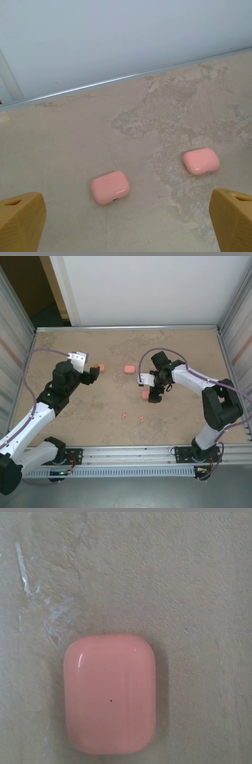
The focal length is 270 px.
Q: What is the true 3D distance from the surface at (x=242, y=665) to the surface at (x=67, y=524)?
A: ~12.0 centimetres
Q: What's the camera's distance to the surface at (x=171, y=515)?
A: ~14.0 centimetres
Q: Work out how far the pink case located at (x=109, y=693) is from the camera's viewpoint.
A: ~12.9 centimetres
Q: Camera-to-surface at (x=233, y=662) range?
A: ~14.8 centimetres
